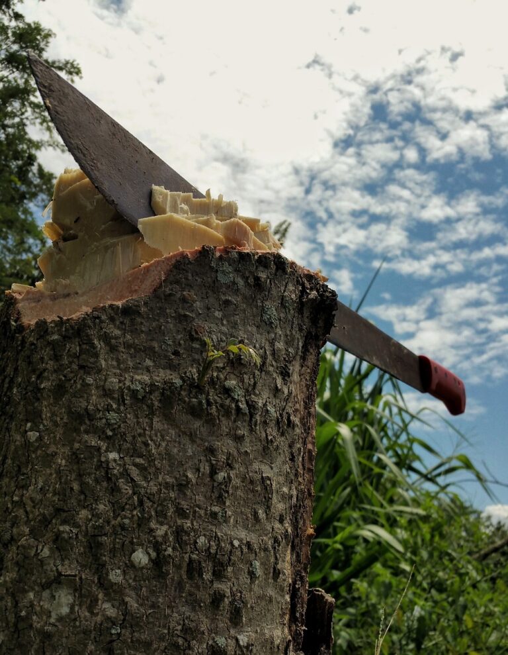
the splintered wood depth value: 69 centimeters.
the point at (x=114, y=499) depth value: 61 centimeters.
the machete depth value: 71 centimeters.
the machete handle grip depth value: 127 centimeters.
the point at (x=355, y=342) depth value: 101 centimeters.
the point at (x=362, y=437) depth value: 163 centimeters.
